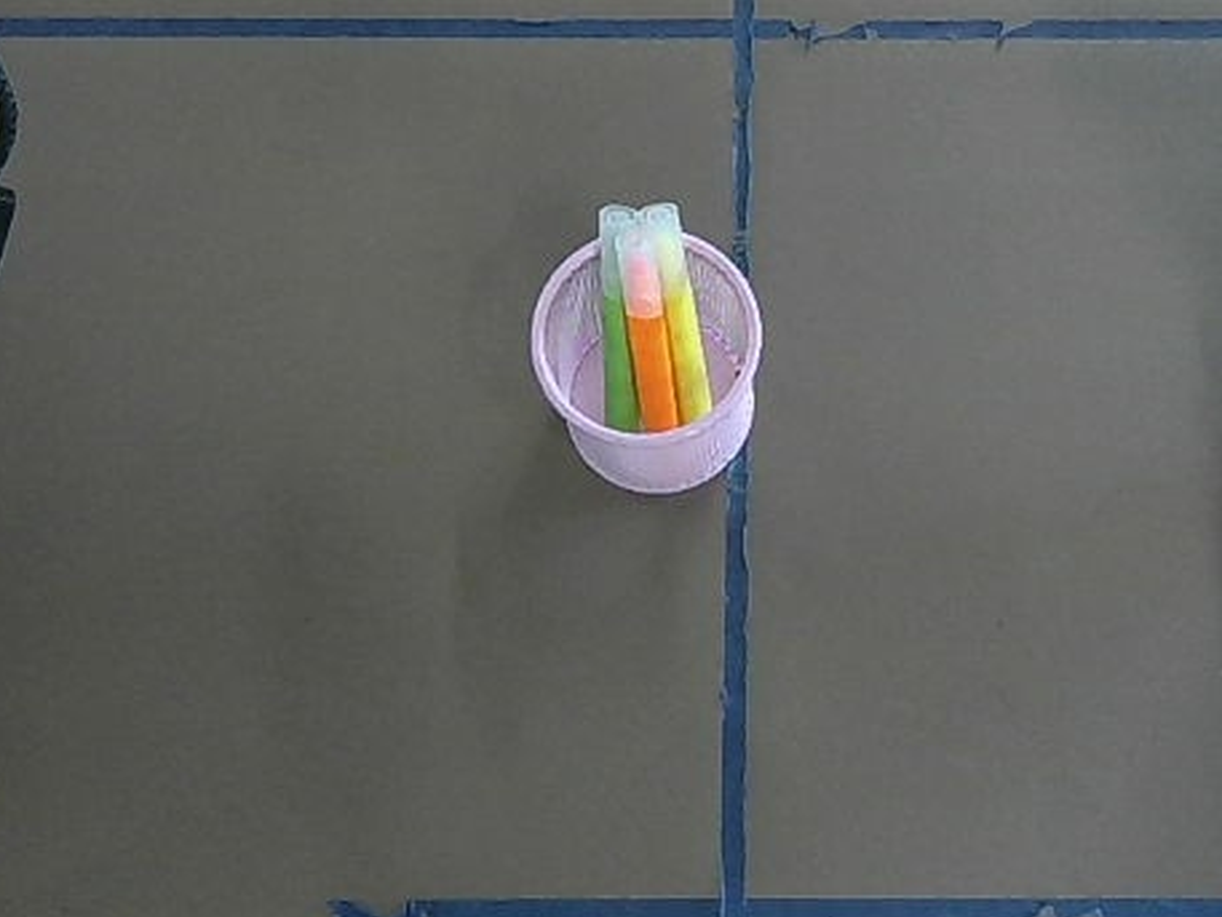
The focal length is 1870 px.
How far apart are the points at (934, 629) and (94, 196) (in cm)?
43.0
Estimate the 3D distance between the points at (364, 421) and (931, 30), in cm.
32.2
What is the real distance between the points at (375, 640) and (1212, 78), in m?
0.462
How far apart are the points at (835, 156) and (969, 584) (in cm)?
21.0
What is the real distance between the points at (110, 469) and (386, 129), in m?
0.197
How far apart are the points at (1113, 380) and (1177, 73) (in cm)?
15.8
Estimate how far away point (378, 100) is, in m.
0.887
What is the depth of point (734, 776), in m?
0.776
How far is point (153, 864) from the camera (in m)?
0.761
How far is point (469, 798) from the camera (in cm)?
77.1
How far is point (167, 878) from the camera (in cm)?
75.9
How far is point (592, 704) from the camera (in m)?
0.785
